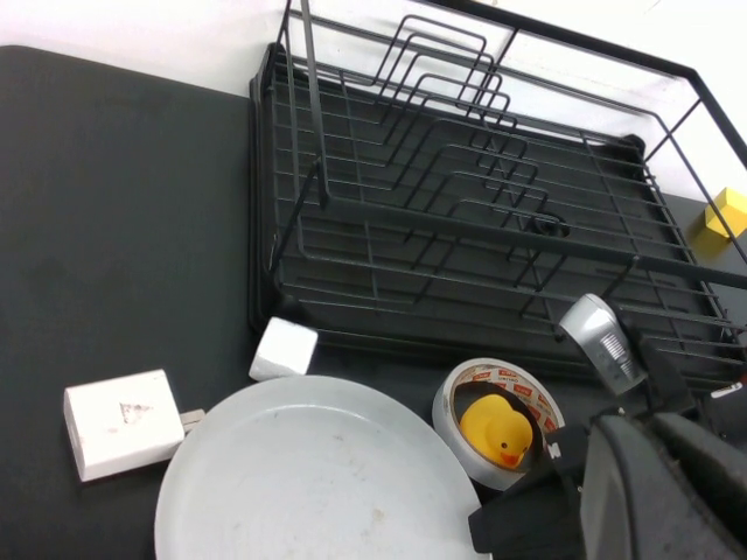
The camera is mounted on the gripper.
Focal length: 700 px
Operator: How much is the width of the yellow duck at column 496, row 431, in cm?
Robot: 5.0
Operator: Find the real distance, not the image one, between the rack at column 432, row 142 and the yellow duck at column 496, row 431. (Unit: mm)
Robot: 337
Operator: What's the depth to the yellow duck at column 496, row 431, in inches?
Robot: 18.5
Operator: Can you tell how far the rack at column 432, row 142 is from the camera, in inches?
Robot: 27.7
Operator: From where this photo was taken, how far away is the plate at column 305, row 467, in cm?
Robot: 42.9
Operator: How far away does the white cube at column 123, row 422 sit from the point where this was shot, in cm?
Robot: 38.6
